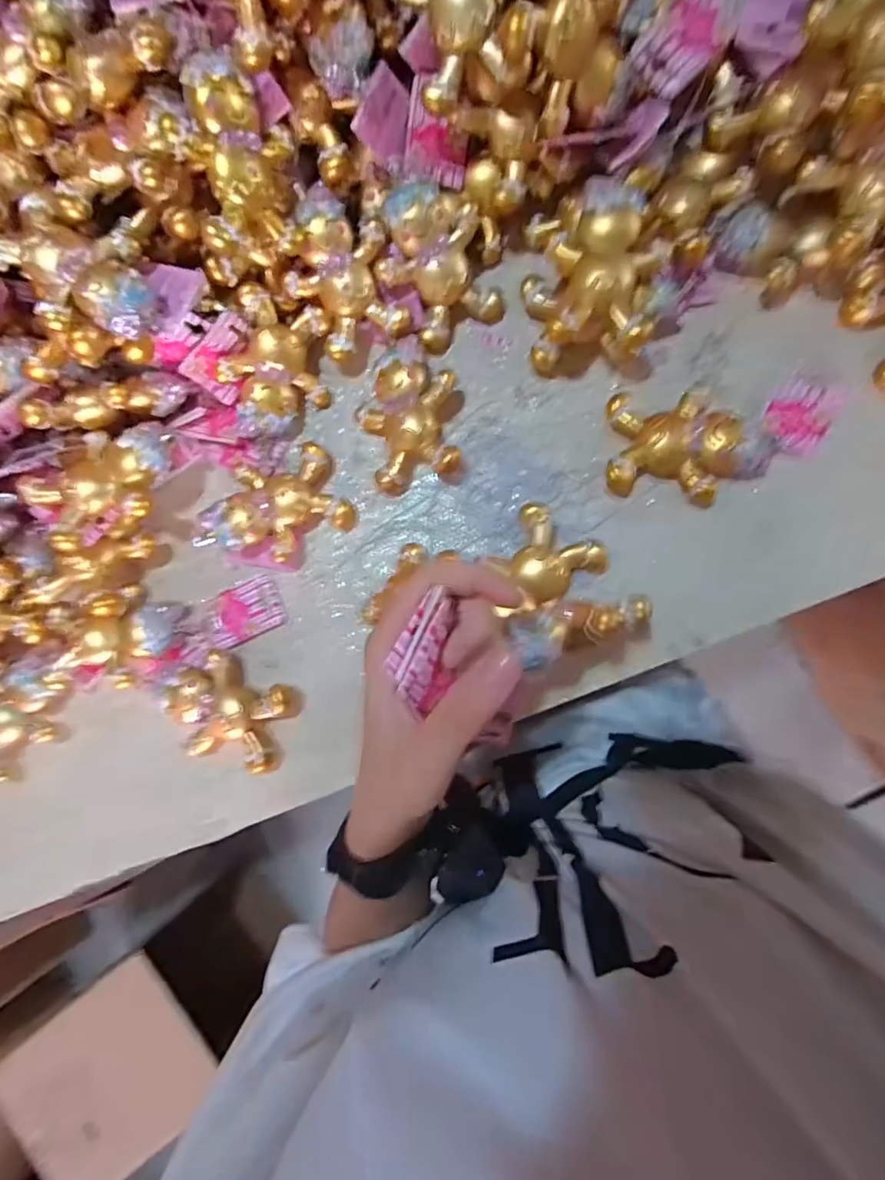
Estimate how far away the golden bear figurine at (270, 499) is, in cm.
42.4
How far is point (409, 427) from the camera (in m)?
0.400
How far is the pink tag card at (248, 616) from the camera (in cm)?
44.1
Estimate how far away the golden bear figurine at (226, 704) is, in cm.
42.9
